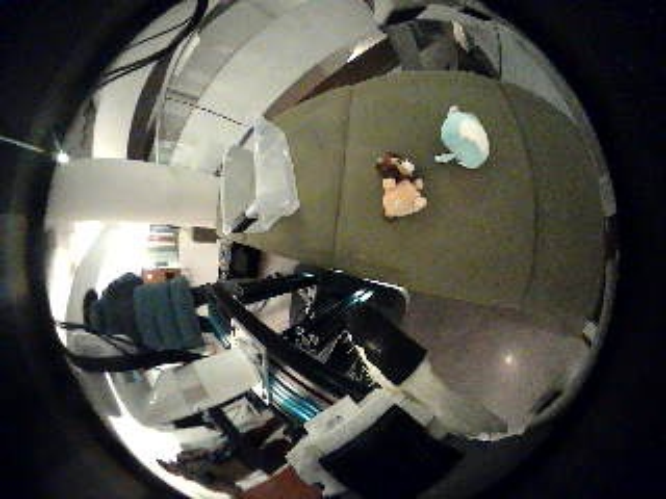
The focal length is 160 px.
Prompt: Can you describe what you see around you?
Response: I'm looking through a round, fisheye view at an olive-green surface with a few soft toys on it and a translucent bin at its edge. Below that is a clutter of dark equipment, cables and metal bars. A bright, white-walled room is visible off to the left.

Prompt: Of the spot at (319, 275) and the plush animal seen at (400, 188), which is a longer way from the camera?
Response: spot at (319, 275)

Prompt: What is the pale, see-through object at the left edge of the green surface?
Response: A translucent plastic bin

Prompt: Which object, the spot at (282, 281) or the spot at (254, 260), has more distance to the camera?
Response: spot at (254, 260)

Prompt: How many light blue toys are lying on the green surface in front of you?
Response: There is one light blue toy on the green surface.

